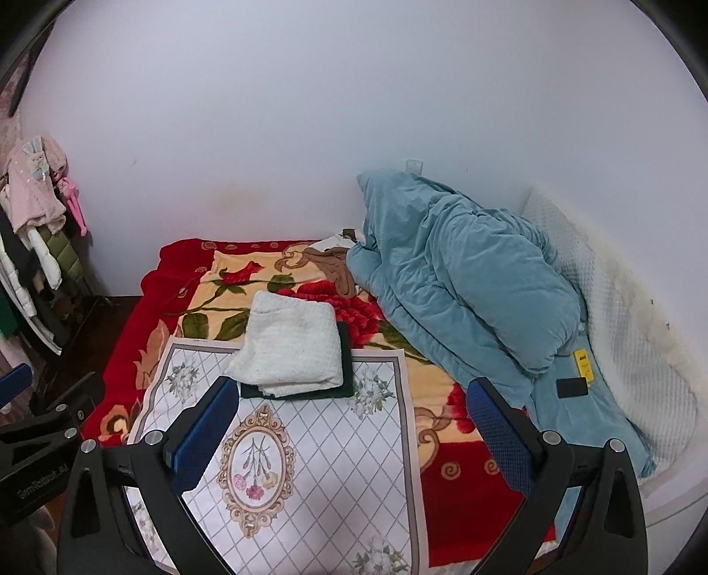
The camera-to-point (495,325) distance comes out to 70.7cm.
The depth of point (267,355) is 67.6cm.
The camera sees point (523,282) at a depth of 66.1cm.
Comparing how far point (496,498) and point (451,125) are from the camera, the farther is point (451,125).
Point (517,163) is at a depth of 110.9cm.
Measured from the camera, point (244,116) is 93.6cm away.
